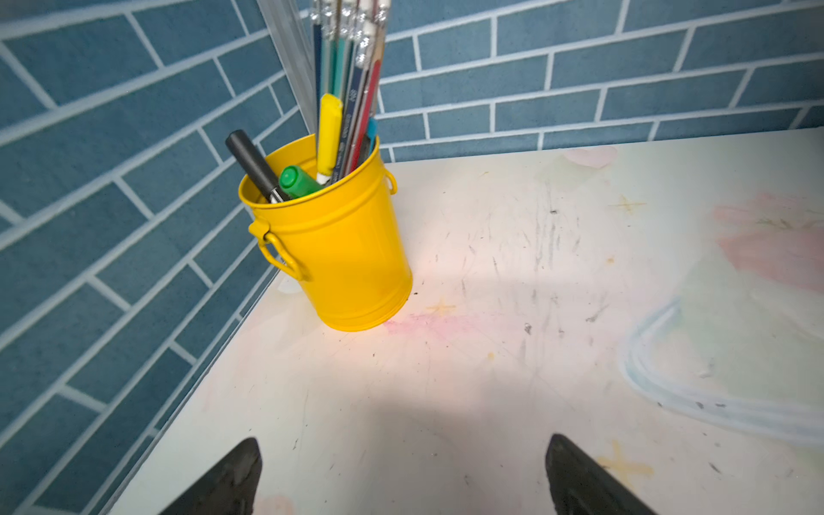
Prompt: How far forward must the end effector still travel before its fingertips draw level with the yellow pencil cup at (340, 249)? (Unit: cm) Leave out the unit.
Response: 11.0

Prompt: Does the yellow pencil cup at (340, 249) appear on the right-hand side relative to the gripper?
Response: No.

